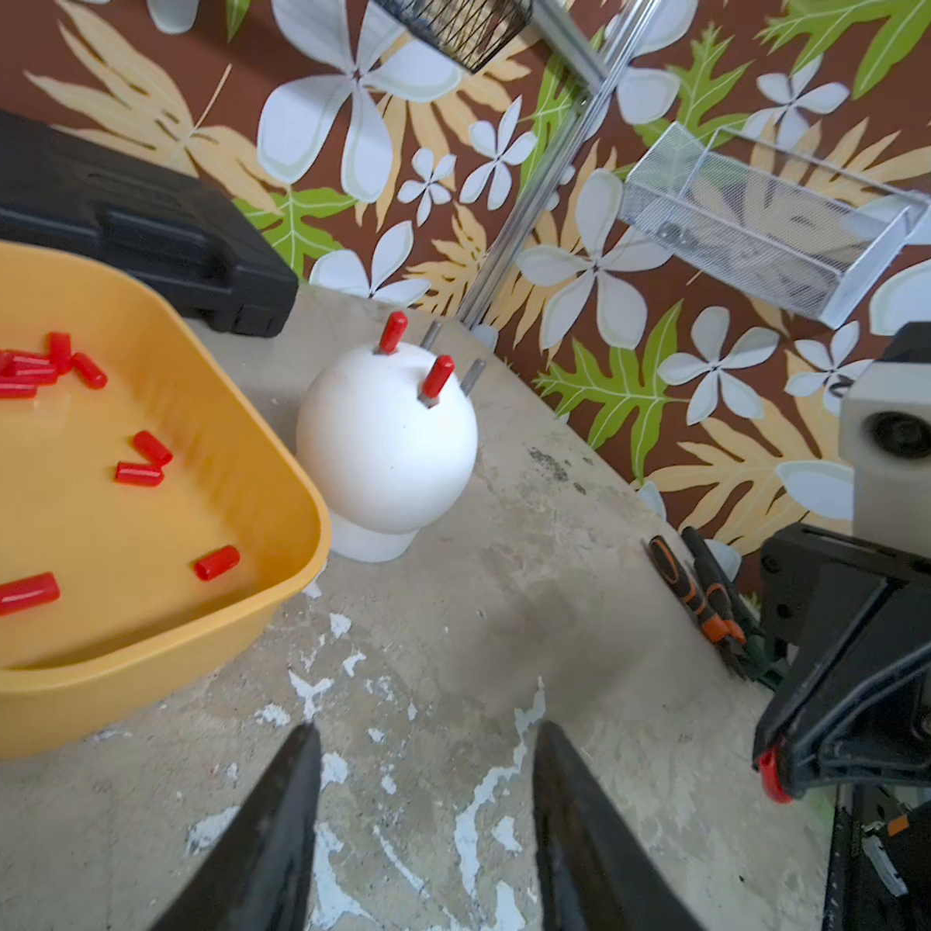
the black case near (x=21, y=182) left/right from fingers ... Left 26.7 centimetres
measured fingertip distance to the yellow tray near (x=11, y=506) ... 24.7 centimetres
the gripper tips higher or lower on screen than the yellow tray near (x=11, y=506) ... Lower
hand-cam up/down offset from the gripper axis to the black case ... Up 8.4 centimetres
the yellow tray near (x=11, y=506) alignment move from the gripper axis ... Left 19.6 centimetres / down 4.1 centimetres
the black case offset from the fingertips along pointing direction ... 31.5 centimetres
